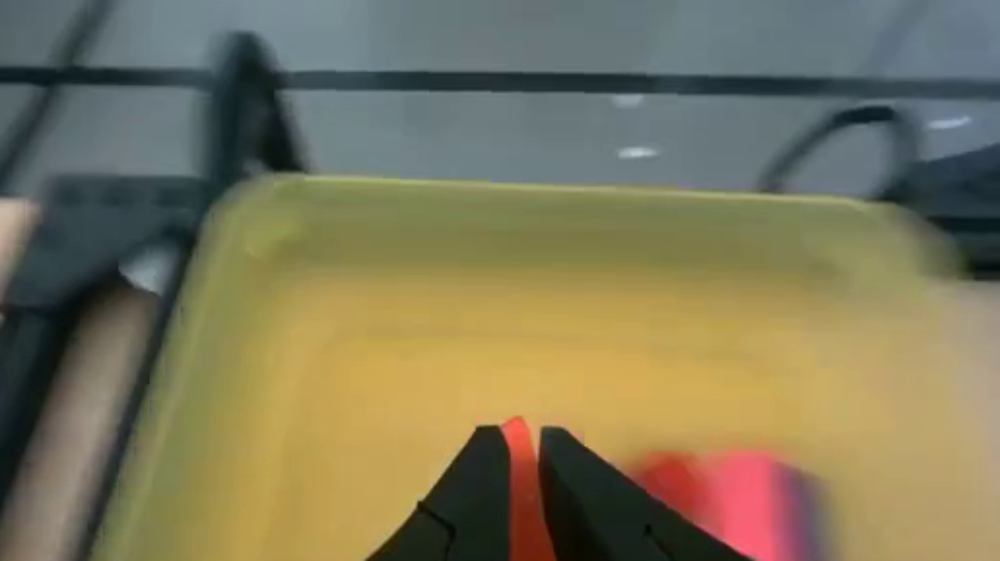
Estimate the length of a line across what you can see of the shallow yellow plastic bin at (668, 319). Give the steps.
True span ≈ 26.0 cm
Edge pixels: (156, 382), (962, 375)
Apparent span = √((962 - 156)² + (382 - 375)²) = 806 px
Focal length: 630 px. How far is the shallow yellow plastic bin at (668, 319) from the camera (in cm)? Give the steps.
Depth = focal length · true span / apparent span = 630 · 26.0 / 806 = 20.3 cm
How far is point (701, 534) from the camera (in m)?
0.068
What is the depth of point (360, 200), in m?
0.204
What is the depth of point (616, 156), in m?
1.392
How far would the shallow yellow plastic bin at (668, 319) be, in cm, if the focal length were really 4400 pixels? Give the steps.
Depth = focal length · true span / apparent span = 4400 · 26.0 / 806 = 141.9 cm
